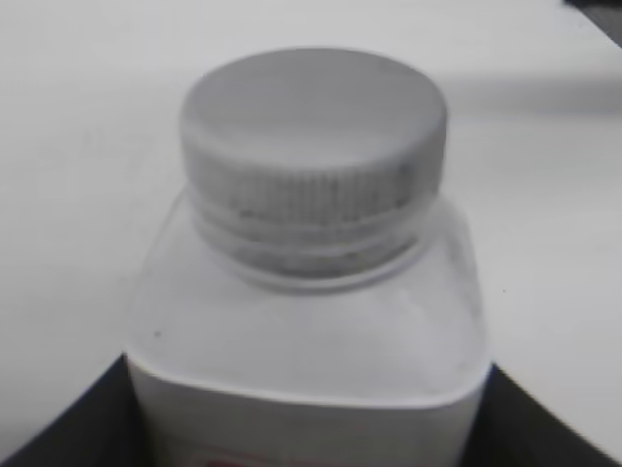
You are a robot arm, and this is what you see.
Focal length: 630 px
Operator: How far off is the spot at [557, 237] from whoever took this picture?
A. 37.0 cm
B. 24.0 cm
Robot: B
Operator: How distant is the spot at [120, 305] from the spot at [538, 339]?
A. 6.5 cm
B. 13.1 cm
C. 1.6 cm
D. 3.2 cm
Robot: B
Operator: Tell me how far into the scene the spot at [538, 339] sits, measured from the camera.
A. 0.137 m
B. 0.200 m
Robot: B
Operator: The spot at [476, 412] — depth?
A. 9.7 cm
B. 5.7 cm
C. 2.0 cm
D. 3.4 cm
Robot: A
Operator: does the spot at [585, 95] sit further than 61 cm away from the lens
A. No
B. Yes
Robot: A
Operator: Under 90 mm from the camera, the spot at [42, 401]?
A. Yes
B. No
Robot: B
